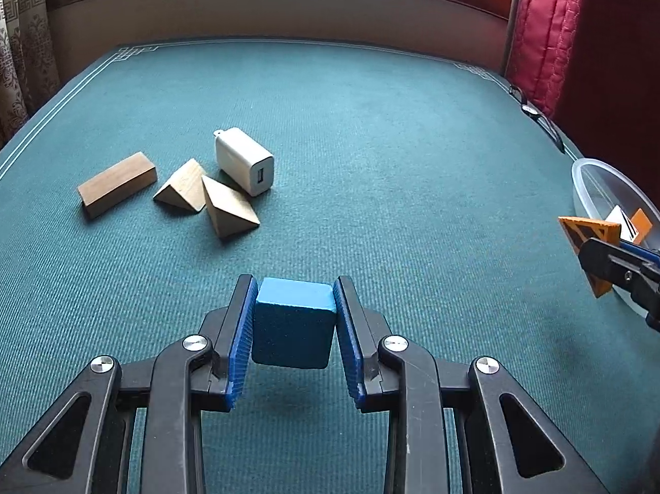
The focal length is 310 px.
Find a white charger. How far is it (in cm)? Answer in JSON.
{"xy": [251, 166], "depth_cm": 19.4}
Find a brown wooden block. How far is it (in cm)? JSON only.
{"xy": [130, 176], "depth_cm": 20.2}
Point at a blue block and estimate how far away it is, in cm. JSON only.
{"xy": [293, 315], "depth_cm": 10.5}
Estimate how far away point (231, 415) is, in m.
0.114
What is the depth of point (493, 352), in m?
0.136
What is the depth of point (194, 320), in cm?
14.8
